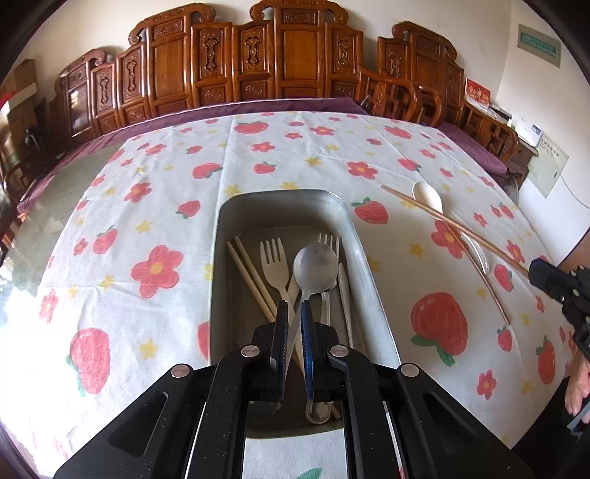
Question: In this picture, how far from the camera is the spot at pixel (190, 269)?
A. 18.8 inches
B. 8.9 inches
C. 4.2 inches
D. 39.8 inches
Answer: B

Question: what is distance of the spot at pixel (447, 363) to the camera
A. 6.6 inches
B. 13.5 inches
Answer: A

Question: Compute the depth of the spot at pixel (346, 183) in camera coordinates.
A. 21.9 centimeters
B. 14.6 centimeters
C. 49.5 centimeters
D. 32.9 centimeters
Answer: D

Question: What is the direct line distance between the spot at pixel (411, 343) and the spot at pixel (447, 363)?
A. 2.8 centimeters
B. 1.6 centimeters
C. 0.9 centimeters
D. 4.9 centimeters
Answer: D

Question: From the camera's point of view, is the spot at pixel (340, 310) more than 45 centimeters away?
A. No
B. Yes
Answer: A

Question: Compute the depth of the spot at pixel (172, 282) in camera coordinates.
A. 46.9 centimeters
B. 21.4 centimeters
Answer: B

